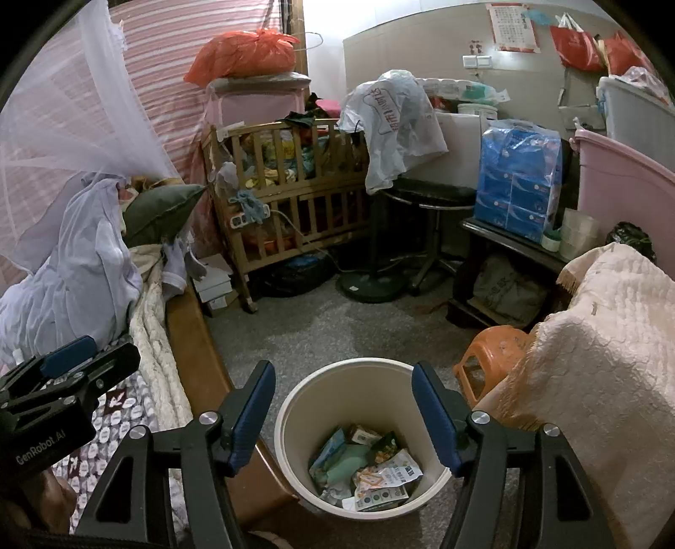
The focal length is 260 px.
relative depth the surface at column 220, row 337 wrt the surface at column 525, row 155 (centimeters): 47.0
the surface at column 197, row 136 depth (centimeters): 116.4
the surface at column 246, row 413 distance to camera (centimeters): 8.3
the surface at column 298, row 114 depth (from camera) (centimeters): 87.3
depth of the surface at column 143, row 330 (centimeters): 32.8
